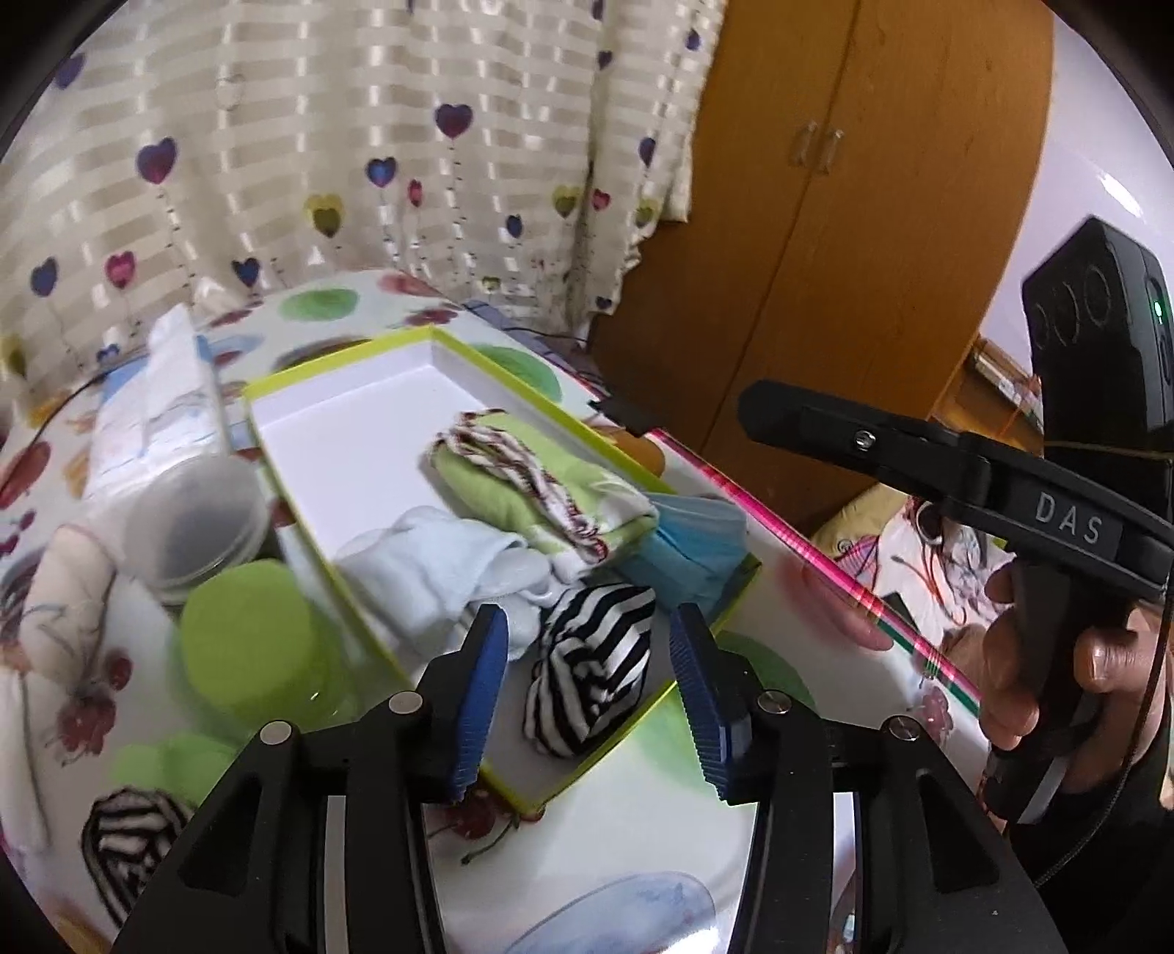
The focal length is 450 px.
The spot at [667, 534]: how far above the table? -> About 33 millimeters
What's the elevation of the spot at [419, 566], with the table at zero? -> About 47 millimeters
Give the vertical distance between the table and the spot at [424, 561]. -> About 48 millimeters
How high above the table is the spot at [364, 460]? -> About 0 millimeters
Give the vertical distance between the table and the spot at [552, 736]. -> About 20 millimeters
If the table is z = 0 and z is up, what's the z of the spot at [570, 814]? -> About 0 millimeters
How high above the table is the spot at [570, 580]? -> About 32 millimeters
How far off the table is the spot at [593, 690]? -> About 33 millimeters
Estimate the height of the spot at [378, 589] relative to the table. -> About 36 millimeters
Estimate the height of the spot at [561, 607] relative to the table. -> About 30 millimeters
